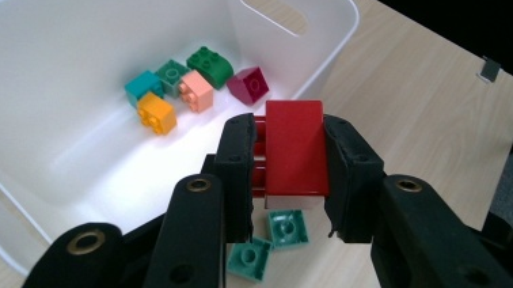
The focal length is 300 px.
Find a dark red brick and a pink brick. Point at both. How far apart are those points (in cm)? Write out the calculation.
Dark red brick: pixel (247, 84), depth ≈ 32.1 cm
Pink brick: pixel (197, 88), depth ≈ 30.3 cm
Gap across the image ≈ 5.1 cm
Depth gap = 32.1 - 30.3 = 1.8 cm
Distance = √(gap across the image² + depth gap²) = √(5.1² + 1.8²) = 5.4 cm
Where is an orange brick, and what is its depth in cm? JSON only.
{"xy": [156, 112], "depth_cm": 28.2}
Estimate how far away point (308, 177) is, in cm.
8.0
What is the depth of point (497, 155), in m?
0.351
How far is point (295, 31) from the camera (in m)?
0.423
